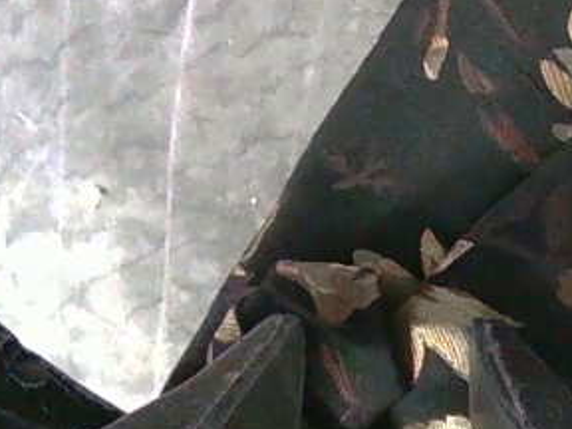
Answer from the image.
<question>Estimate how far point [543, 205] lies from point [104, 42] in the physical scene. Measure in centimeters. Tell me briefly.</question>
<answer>Point [543, 205] lies at a distance from point [104, 42] of about 11.5 centimeters.</answer>
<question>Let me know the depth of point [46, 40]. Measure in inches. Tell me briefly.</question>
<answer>The range from the camera to point [46, 40] is 8.6 inches.</answer>
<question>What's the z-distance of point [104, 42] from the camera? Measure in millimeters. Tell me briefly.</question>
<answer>In camera coordinates, point [104, 42] has a depth of 205 millimeters.</answer>
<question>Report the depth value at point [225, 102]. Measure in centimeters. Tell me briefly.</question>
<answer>Point [225, 102] is at a depth of 18.3 centimeters.</answer>
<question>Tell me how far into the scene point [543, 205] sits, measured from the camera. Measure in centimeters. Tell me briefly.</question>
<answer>In this image, the depth of point [543, 205] is roughly 13.2 centimeters.</answer>
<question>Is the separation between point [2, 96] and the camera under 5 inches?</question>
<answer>No</answer>
